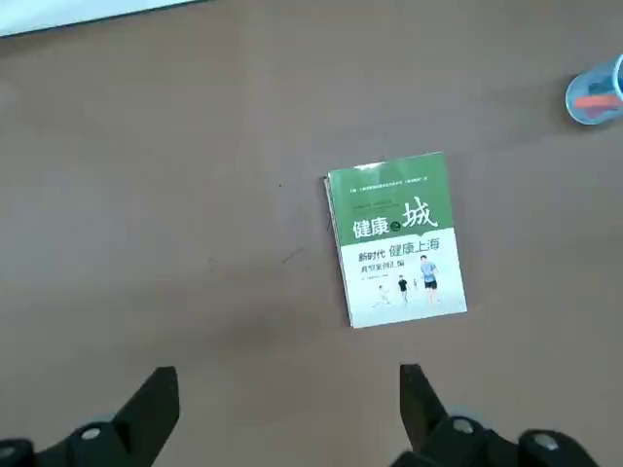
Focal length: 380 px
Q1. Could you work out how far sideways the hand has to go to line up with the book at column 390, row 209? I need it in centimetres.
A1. The left/right displacement of the book relative to the tool tip is 12.2 cm to the right.

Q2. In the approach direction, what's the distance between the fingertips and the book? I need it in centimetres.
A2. Depth-wise, along the approach, the book lies in front of the fingers by 41.0 cm.

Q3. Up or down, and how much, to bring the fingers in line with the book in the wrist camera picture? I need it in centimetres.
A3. The gripper's vertical error to the book, expressed in its own frame, is 4.5 cm up.

